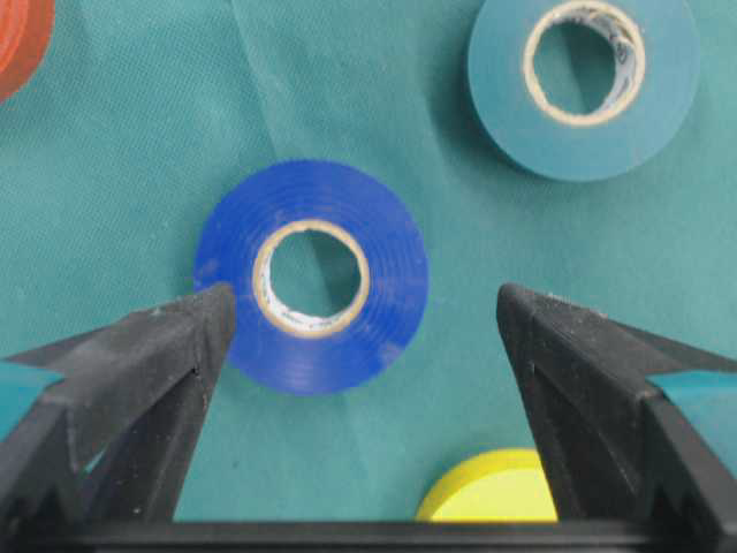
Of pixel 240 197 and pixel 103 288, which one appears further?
pixel 103 288

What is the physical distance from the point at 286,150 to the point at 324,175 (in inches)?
0.95

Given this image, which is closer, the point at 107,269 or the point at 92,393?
the point at 92,393

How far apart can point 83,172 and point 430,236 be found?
0.120 m

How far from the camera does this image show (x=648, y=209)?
9.72 inches

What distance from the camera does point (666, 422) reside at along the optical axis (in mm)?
92

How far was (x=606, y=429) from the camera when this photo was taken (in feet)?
0.368

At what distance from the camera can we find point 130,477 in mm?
127

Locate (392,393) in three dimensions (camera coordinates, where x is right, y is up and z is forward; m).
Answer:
(0.012, -0.043, 0.255)

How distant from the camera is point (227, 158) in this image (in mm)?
247

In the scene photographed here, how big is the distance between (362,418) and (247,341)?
0.051 meters

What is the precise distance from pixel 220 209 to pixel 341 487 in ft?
0.351

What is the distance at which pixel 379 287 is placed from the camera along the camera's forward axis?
0.233 metres

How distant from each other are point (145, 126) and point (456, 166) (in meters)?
0.105

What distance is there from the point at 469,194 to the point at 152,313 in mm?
139

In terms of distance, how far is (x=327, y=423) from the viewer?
0.257m

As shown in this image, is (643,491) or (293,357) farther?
(293,357)

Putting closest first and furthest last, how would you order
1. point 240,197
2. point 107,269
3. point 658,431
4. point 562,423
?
point 658,431
point 562,423
point 240,197
point 107,269

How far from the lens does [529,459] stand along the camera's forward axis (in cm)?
24.3

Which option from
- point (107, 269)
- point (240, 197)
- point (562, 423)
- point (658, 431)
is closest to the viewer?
point (658, 431)

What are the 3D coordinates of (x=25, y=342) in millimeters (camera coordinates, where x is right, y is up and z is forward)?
(-116, -25, 255)

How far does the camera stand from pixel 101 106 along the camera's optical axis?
24.5 centimetres

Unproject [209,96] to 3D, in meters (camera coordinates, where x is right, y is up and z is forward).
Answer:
(-0.050, 0.058, 0.244)
